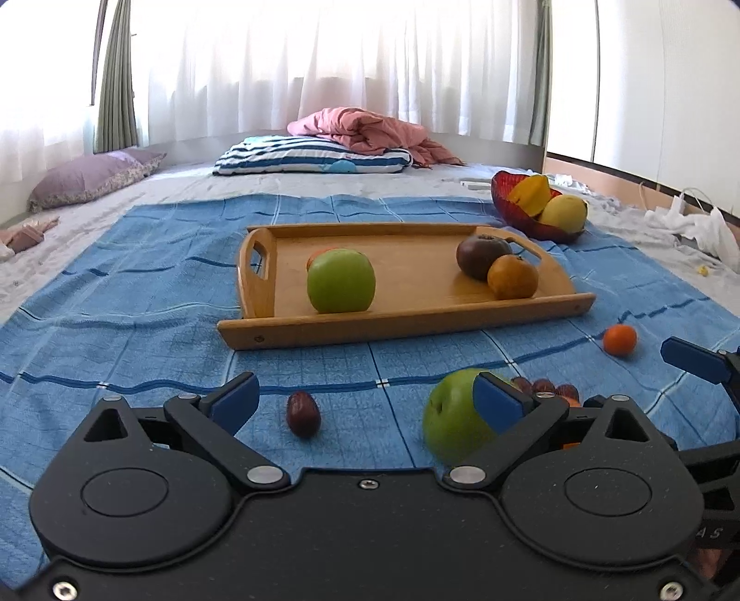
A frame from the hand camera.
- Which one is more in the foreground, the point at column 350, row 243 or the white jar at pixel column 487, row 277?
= Can't see any white jar
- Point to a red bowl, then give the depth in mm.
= column 508, row 198, 634 millimeters
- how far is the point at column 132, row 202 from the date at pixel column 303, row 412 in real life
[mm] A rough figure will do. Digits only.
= 906
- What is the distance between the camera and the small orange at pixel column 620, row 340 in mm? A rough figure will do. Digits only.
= 255
